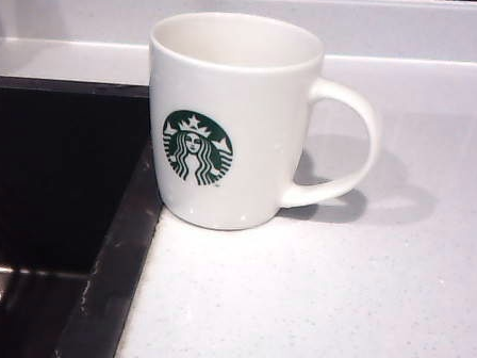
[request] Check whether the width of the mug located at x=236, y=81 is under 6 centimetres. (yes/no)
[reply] no
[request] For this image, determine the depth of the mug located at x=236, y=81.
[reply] approx. 21.1 centimetres
